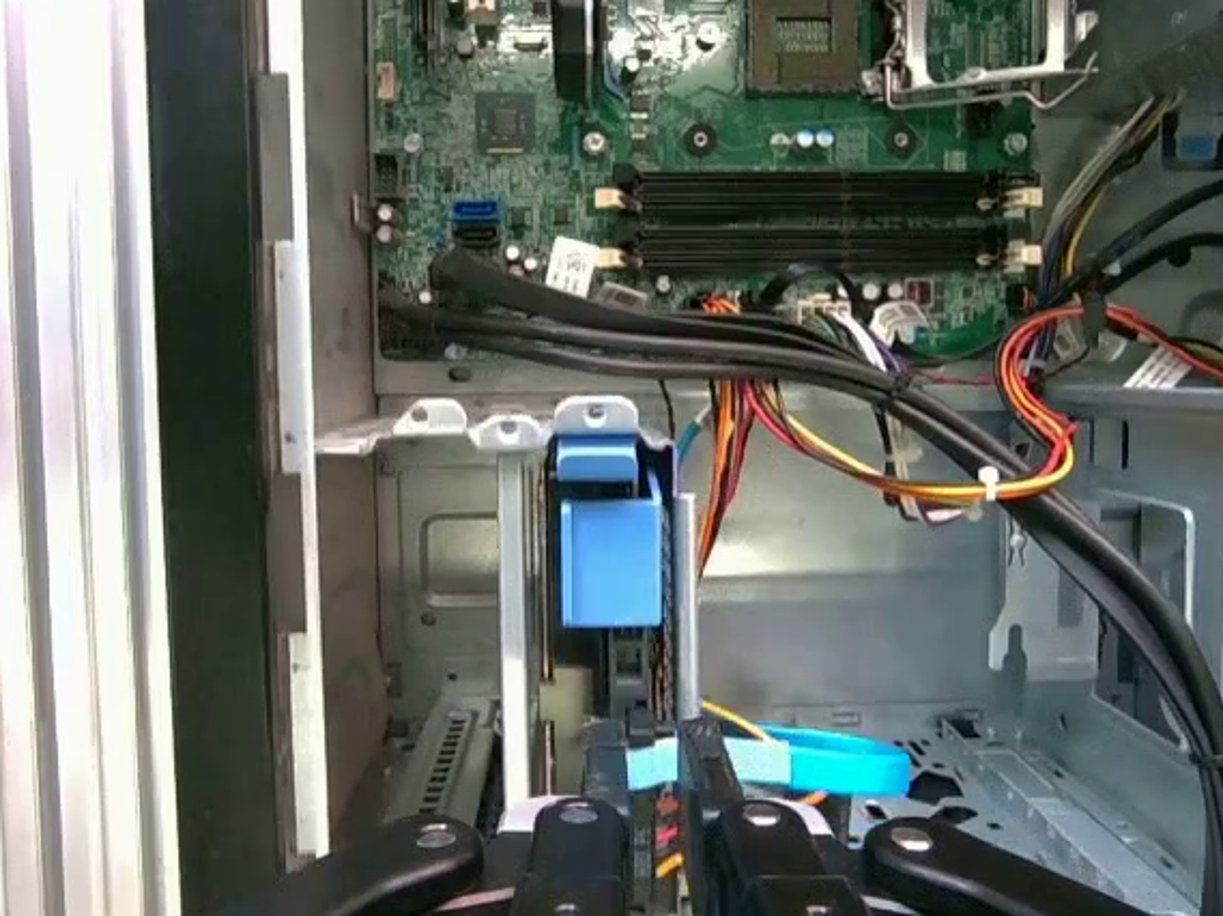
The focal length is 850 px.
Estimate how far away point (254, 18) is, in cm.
15.6
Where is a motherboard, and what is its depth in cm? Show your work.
Pixel: (772, 89)
Edges: (370, 125), (1030, 125)
Size in pixels = 1030 - 370 = 660 px
Real size: about 24.4 cm
Distance from the camera = focal length * real size / size in pixels = 850 * 24.4 / 660 = 31.4 cm
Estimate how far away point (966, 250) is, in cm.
31.2
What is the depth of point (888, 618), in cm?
34.2
